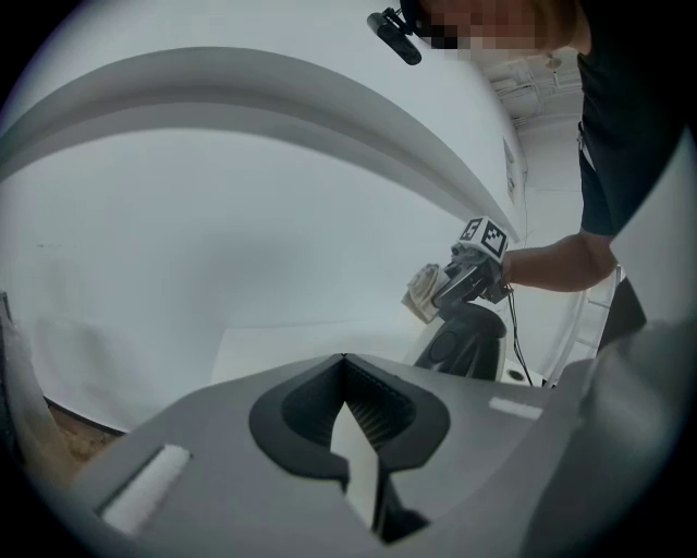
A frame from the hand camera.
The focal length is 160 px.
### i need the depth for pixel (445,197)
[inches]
around 28.0 in

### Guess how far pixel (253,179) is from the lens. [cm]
around 36.1 cm

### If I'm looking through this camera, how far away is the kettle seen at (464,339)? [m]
around 0.121 m

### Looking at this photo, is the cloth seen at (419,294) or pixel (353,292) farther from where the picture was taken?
pixel (353,292)

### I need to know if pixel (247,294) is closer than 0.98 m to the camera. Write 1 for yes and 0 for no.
1

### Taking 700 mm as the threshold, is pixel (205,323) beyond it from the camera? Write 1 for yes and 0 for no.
0

